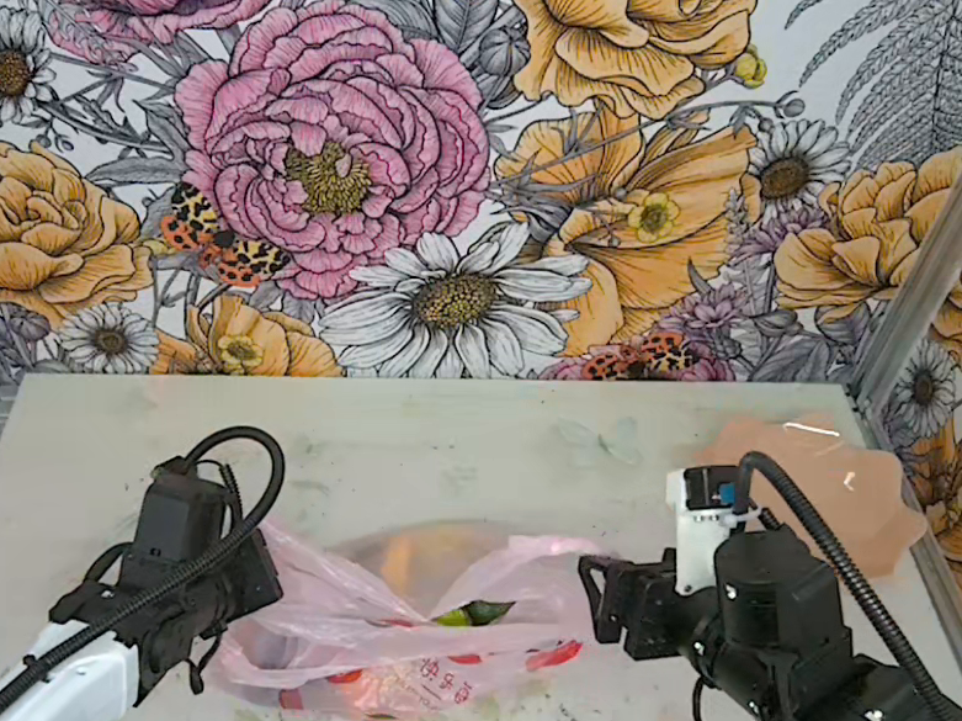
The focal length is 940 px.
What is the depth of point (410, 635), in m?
0.846
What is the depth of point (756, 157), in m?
1.023
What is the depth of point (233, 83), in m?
0.958
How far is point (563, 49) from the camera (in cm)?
93.9
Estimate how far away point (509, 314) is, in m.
1.191
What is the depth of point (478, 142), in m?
1.013
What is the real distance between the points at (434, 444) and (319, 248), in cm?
27.9
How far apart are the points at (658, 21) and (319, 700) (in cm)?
74.1
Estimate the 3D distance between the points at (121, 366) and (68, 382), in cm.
7.6
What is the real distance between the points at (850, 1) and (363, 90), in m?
0.478
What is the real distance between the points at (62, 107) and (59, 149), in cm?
4.9
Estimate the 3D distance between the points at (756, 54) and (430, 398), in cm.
54.2
